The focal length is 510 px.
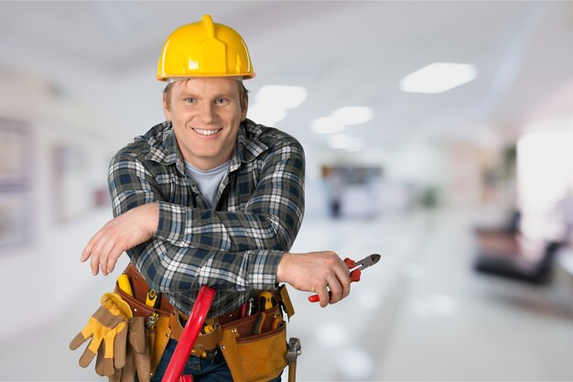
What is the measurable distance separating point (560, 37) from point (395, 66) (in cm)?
256

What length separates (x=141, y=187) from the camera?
1199 millimetres

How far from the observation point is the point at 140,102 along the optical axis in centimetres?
462

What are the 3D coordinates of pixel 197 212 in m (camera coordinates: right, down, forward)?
(-0.19, 0.05, 1.10)

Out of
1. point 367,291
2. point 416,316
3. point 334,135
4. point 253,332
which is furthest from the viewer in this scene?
point 334,135

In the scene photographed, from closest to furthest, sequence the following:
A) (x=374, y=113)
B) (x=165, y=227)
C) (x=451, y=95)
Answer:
(x=165, y=227) → (x=451, y=95) → (x=374, y=113)

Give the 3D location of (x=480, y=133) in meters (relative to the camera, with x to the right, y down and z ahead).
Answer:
(5.80, -1.73, 15.27)

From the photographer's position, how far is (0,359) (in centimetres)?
381

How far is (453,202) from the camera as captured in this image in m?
19.7

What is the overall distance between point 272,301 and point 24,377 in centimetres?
290

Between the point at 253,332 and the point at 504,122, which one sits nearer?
the point at 253,332

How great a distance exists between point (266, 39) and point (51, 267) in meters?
2.65

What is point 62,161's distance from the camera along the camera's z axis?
4.36 m

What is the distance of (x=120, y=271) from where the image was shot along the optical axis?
5.03 m

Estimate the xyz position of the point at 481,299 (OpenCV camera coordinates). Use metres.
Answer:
(2.17, 1.20, 5.68)

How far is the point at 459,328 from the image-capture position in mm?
4660

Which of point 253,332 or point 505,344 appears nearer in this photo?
point 253,332

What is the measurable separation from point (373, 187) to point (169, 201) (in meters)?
15.7

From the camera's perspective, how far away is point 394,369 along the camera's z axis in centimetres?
367

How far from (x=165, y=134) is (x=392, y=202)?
54.2 feet

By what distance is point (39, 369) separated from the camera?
142 inches

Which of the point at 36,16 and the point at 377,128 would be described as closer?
the point at 36,16

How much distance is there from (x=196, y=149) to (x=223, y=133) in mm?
77
